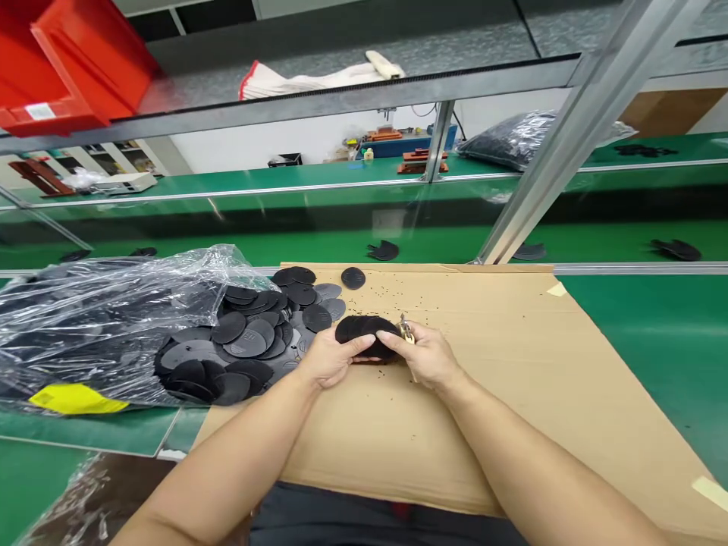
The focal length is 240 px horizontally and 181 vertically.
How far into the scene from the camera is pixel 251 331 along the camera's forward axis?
35.5 cm

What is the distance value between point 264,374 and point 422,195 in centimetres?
100.5

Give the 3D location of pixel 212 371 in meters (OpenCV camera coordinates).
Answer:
(-0.216, 0.186, 0.312)

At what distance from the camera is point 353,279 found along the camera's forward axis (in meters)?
0.503

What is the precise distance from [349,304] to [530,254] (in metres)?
0.414

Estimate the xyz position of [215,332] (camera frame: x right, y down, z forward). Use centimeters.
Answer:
(-23.7, 12.7, 34.9)

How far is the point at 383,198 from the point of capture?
1.685m

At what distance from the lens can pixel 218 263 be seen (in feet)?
1.201

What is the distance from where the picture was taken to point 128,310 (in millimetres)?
302

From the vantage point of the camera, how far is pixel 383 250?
1.939 feet

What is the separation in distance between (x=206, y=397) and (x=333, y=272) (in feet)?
1.147

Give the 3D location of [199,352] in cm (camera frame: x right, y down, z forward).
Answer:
(-25.1, 16.2, 33.2)

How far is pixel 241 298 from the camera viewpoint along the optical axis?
418 millimetres

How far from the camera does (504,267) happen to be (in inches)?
20.15

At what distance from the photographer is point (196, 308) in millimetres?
354
